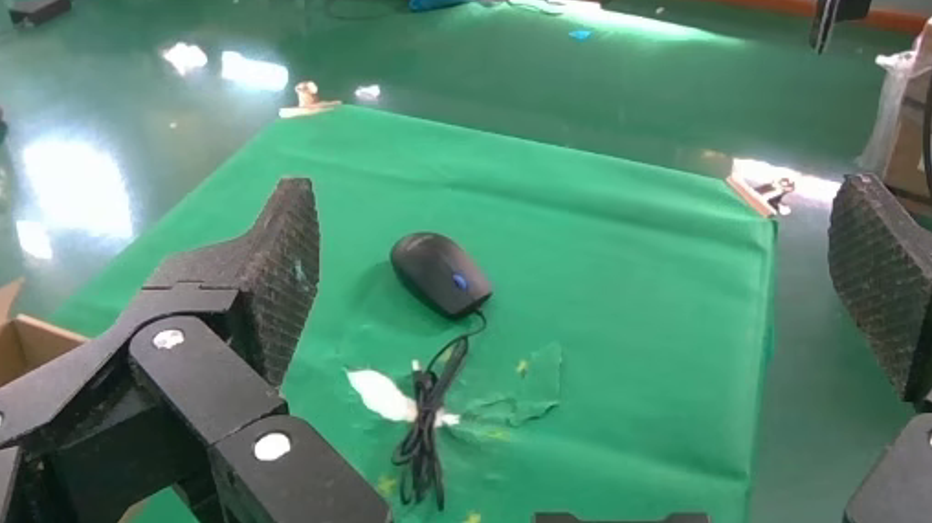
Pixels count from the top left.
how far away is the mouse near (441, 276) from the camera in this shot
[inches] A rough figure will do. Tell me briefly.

The distance from the camera to the mouse near (441, 276) is 31 in.

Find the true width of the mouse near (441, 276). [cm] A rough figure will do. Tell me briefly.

The estimated width of the mouse near (441, 276) is 6 cm.

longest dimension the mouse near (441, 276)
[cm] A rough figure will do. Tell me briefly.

The actual length of the mouse near (441, 276) is close to 10 cm.

